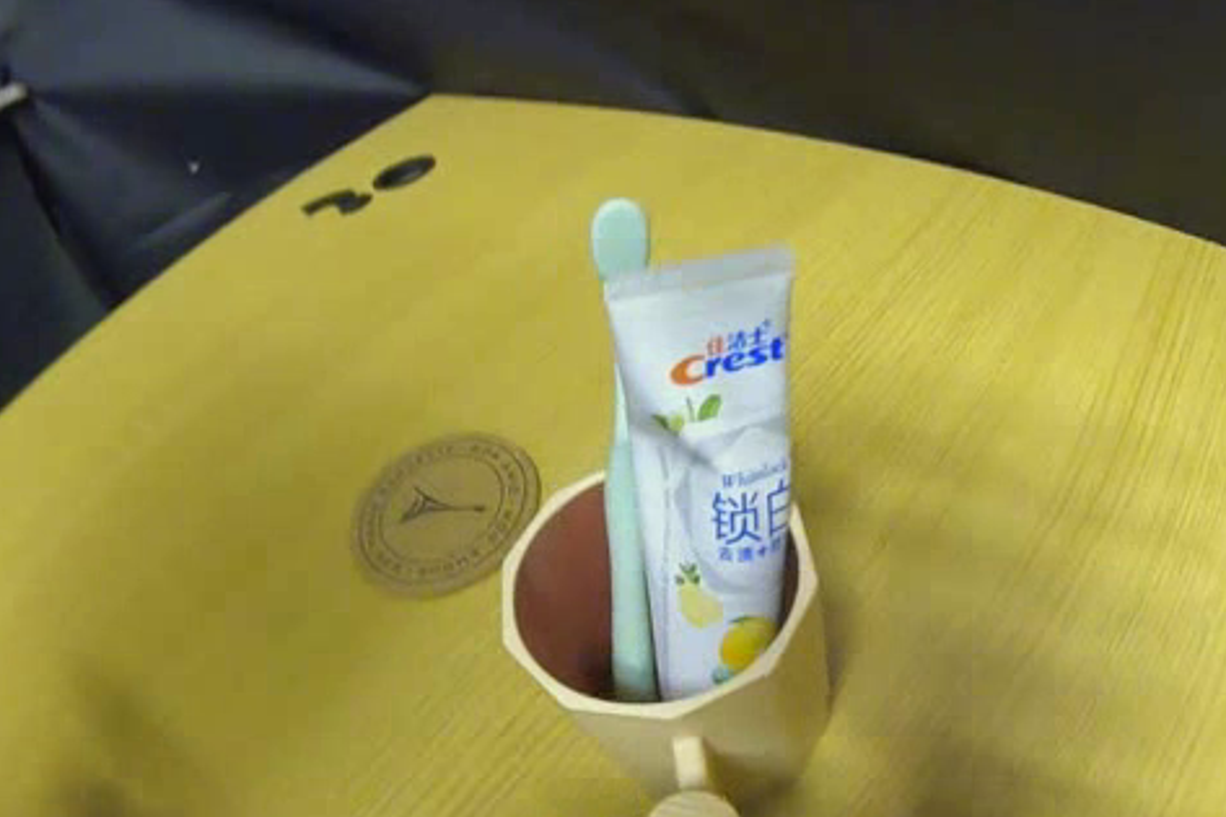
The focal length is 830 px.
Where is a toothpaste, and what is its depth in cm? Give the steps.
Location: (693, 315)
Endpoints: (636, 485), (788, 465)
Span in pixels = √((788 - 636)² + (485 - 465)²) = 153 px
Actual span ≈ 3.5 cm
Depth = focal length × actual span / span in pixels = 830 × 3.5 / 153 = 19.0 cm
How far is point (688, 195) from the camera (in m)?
0.483
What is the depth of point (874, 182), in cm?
45.7
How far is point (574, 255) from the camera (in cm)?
46.1
